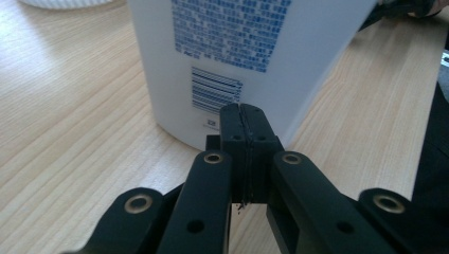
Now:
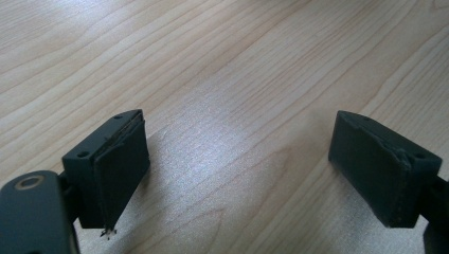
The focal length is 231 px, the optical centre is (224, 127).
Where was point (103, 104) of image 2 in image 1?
out of view
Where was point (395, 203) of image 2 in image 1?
on the gripper
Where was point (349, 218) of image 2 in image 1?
out of view
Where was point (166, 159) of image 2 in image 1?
out of view
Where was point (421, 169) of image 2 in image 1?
on the gripper
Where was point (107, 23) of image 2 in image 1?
[10, 168]
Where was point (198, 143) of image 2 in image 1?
out of view
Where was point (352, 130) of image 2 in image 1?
on the gripper
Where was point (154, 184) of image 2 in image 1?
out of view
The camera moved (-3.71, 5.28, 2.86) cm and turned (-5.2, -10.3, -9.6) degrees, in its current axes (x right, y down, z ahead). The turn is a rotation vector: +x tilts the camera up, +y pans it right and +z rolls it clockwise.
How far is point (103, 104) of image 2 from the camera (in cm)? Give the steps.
Same point in image 1: out of view, so can't triangulate
Depth ≈ 11.2 cm
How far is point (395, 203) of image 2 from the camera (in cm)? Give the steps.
Same point in image 1: it moves with the camera, so can't triangulate
Depth ≈ 5.8 cm
